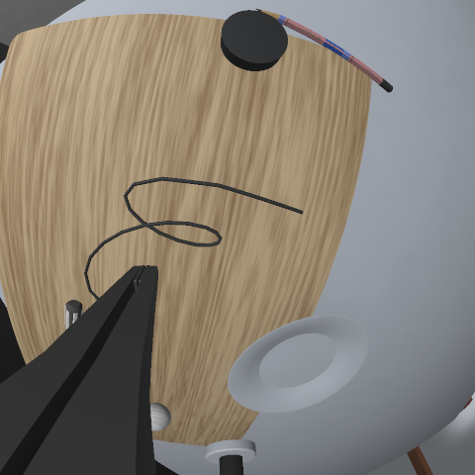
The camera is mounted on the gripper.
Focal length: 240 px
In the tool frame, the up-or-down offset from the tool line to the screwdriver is 0.083 m down.
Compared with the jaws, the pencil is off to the right.
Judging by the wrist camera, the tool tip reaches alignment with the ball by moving down.
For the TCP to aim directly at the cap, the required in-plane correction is 0.060 m right and 0.137 m up.
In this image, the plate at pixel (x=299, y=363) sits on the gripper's right.
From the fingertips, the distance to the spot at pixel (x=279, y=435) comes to 0.408 m.
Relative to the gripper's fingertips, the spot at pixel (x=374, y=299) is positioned 0.211 m right, 0.084 m down and 0.084 m forward.
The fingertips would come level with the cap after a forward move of 0.069 m.
